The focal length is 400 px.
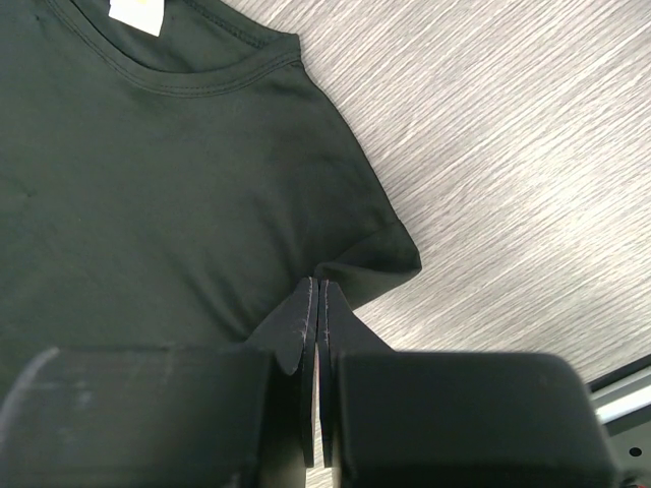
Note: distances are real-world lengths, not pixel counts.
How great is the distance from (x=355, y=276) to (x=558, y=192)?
0.121 m

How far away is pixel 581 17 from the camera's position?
19.8 cm

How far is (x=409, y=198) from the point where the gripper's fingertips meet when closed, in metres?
0.111

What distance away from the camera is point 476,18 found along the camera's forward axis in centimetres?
20.8

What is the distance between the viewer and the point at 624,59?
19.7 cm

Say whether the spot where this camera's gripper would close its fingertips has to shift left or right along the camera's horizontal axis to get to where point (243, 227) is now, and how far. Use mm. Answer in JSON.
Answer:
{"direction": "left", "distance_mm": 52}

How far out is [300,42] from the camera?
23.2 centimetres

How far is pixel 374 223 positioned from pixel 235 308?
116 millimetres

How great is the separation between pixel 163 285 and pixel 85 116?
12.6 centimetres

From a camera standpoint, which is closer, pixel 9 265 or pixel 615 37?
pixel 615 37

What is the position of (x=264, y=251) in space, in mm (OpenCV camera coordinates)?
(-41, 5, 264)

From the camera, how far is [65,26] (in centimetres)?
25.3

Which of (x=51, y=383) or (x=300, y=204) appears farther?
(x=300, y=204)

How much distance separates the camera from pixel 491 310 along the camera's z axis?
9.44 inches

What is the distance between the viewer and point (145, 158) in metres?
0.266

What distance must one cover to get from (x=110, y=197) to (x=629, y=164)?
320 millimetres

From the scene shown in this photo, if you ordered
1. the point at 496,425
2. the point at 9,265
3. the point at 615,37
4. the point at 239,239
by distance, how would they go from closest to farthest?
the point at 496,425 → the point at 615,37 → the point at 239,239 → the point at 9,265

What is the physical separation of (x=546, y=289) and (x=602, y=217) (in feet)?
0.161

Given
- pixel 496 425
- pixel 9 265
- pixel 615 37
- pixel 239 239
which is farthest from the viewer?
pixel 9 265

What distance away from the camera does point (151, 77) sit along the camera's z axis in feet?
0.816

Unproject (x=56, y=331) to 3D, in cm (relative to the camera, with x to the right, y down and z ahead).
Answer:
(-22.0, 7.2, 32.0)

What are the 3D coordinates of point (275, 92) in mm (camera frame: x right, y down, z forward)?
(-31, -91, 237)

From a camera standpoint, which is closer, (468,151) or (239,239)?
(468,151)

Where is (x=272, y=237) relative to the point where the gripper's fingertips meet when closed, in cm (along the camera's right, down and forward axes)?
(-3.3, -2.2, 11.0)

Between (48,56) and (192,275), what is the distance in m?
0.172

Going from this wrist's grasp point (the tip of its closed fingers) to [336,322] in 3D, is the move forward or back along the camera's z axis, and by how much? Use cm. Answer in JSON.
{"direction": "back", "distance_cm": 4.9}

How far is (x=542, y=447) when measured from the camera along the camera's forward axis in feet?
0.099
